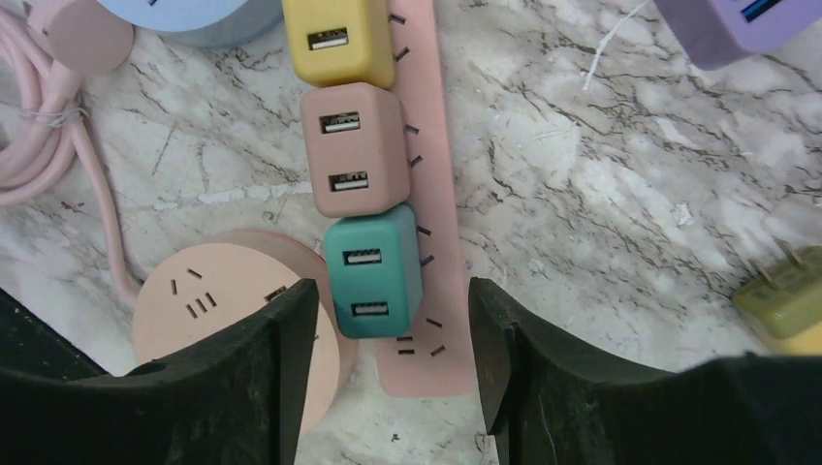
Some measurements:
### The arm must reach the pink power strip seen at (424,358), starting from the yellow charger plug seen at (777,300); which direction across the image is that, left or right?
left

### Which way would a fan aimed from the purple power strip seen at (726,29) at the pink power strip seen at (424,358) push the air, right or left as seen by the camera?
left

### Assuming x increases rightward, does the purple power strip seen at (726,29) have a larger x-coordinate than the image's centre pixel?
yes

### Suppose the left side of the image were blacked out. Would the yellow charger plug seen at (777,300) be hidden?
no

